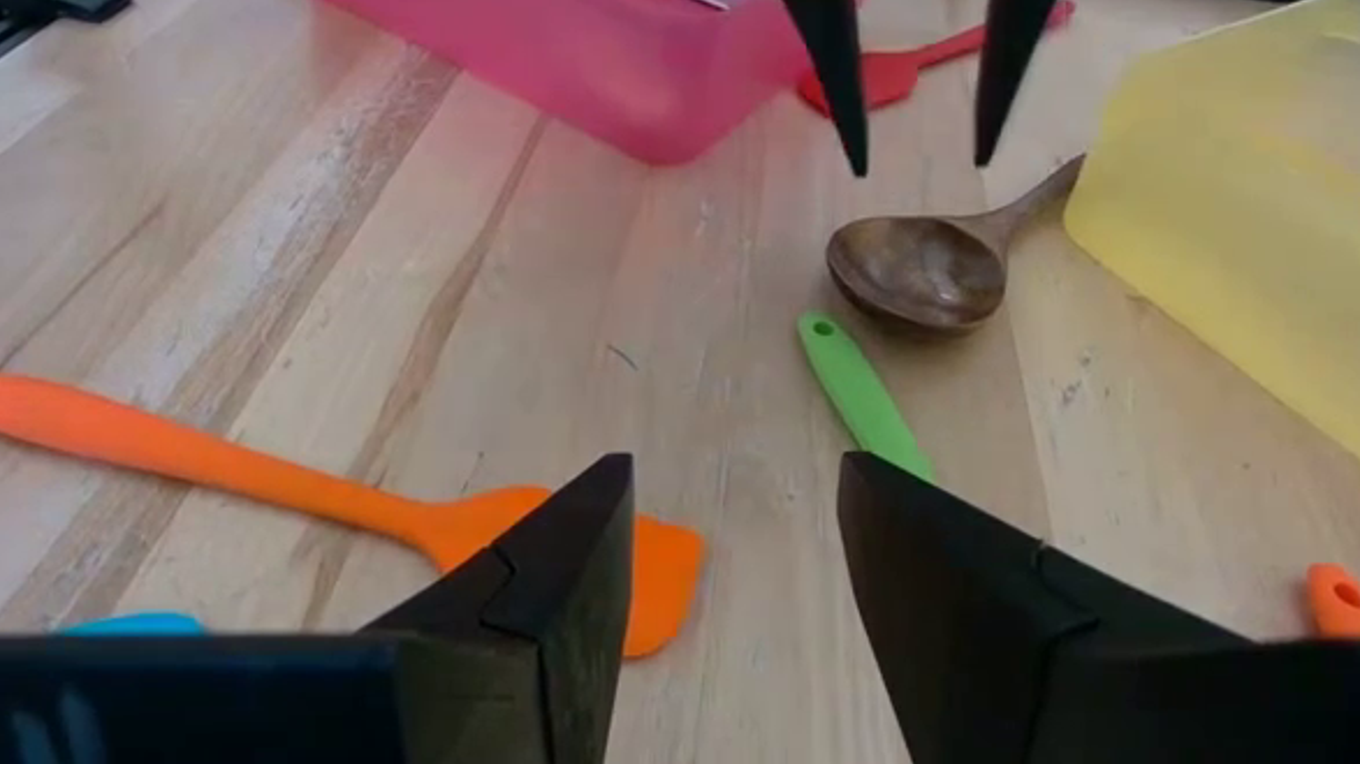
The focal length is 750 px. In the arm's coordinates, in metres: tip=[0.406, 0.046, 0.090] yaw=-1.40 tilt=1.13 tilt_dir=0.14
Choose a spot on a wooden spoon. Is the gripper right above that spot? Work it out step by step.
Wooden spoon: pixel (932, 265)
Spot straight below the gripper: (681, 702)
Error right in the picture ≈ 0.088 m
Error up in the picture ≈ 0.141 m
Picture right, in the arm's axes = (cos(yaw), sin(yaw)) = (cos(-1.40), sin(-1.40)) = (0.170, -0.985)
Picture up, in the arm's axes = (-sin(yaw), cos(yaw)) = (0.985, 0.170)
Move = error right × picture right + error up × picture up = 0.088 × (0.170, -0.985) + 0.141 × (0.985, 0.170) = (0.154, -0.063) m
Target = tip + move = (0.406, 0.046) + (0.154, -0.063) = (0.560, -0.017) m
Distance to move = √(0.154² + (-0.063)²) = 0.166 m
Lined up (within 0.02 m)? 0.166 ≥ 0.02, so no
